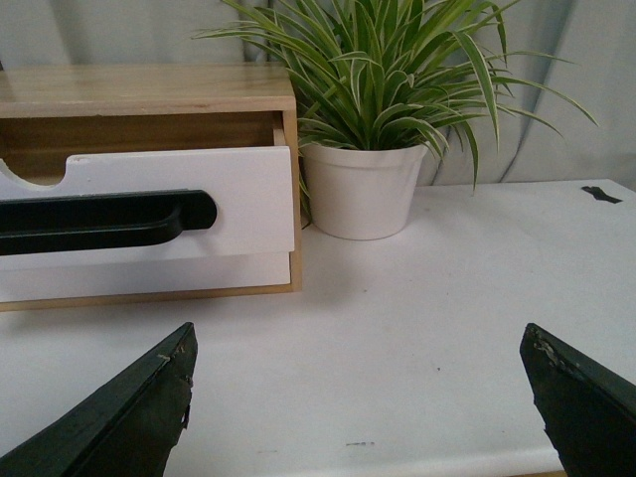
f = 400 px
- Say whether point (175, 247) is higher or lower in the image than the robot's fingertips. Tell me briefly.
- Point (175, 247) is higher in the image.
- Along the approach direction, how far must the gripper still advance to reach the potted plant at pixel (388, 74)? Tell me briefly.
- 0.389 m from the fingertips.
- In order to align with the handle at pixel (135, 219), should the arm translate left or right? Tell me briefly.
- Looks like left.
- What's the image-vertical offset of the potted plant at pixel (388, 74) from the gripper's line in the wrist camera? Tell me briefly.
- Move 0.014 m up.
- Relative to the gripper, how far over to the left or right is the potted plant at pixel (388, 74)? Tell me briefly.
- I'd say 0.067 m right.
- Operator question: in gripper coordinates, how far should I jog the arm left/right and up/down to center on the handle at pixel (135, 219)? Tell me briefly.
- Move 0.129 m left and 0.047 m down.
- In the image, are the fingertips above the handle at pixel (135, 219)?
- No.
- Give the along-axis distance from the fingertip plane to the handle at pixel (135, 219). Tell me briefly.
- Around 0.157 m to go.
